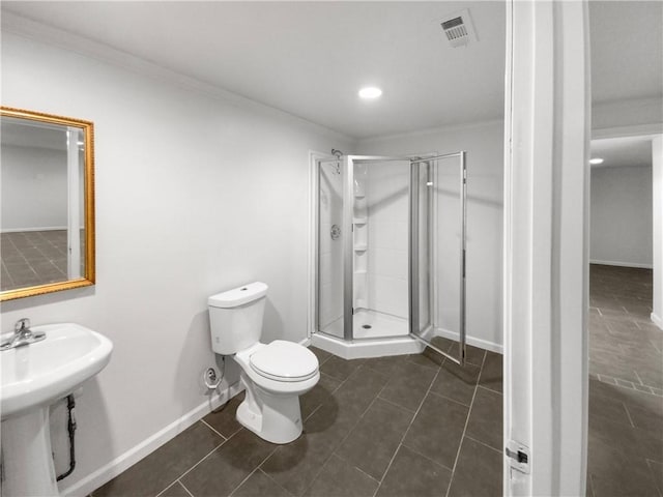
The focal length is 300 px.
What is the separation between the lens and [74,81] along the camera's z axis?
1.46m

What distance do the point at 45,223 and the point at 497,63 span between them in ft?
8.24

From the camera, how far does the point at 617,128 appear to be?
2.19 feet

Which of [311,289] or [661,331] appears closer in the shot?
[661,331]

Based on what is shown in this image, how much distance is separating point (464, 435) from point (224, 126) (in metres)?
2.59

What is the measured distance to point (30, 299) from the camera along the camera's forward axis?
137cm

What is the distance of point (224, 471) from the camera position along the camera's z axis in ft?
5.36

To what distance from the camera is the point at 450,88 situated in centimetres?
206

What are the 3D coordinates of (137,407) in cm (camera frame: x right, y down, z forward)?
(-112, 92, 172)

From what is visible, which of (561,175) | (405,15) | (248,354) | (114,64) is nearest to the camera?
(561,175)

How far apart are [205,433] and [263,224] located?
1521 millimetres

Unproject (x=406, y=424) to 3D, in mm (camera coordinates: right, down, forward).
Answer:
(495, 1158, 1970)

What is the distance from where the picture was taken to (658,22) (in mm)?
1024

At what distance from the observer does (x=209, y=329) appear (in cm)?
209

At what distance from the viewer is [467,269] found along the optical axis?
9.89 feet

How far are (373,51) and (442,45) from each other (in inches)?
13.8

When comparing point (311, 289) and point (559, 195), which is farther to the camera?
point (311, 289)

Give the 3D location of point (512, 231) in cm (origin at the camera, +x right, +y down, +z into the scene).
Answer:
(32, -3, 52)

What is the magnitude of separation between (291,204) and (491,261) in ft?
6.52

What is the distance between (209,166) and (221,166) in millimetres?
92

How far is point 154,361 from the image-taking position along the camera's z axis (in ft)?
5.88

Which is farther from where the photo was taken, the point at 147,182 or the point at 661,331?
the point at 147,182

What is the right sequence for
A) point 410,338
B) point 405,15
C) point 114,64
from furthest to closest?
point 410,338 > point 114,64 > point 405,15
